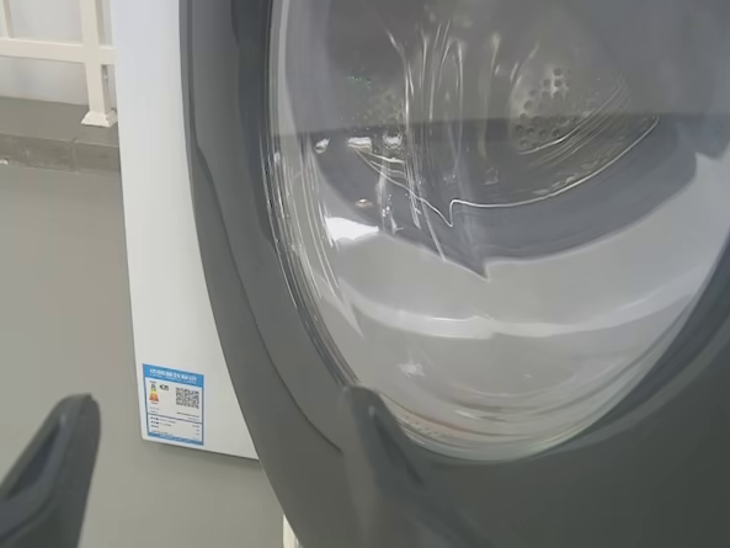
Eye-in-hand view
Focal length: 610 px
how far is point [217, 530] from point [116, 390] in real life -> approx. 22.5 cm
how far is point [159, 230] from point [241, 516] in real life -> approx. 30.1 cm
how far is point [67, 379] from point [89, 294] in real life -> approx. 18.8 cm
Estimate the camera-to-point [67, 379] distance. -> approx. 68.7 cm
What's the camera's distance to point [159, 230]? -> approx. 48.3 cm
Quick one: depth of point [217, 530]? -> approx. 56.6 cm
